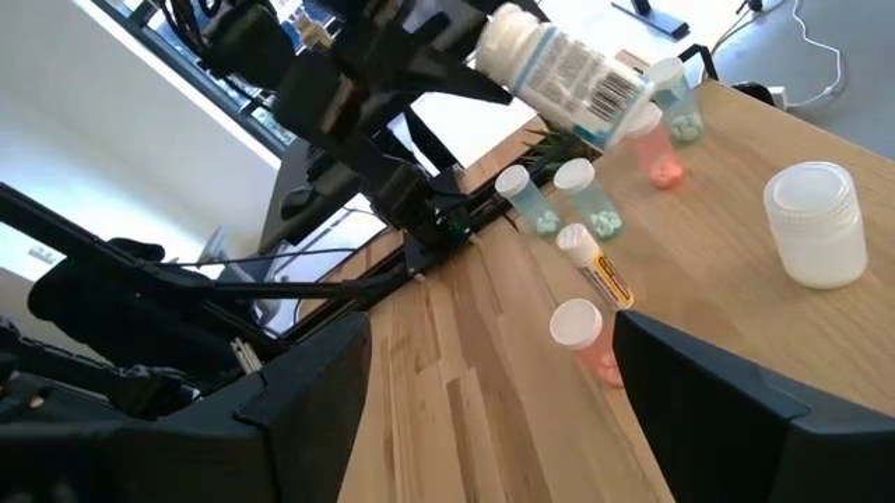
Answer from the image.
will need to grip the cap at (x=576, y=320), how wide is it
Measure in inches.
1 inch
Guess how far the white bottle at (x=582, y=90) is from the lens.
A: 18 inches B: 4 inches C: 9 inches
C
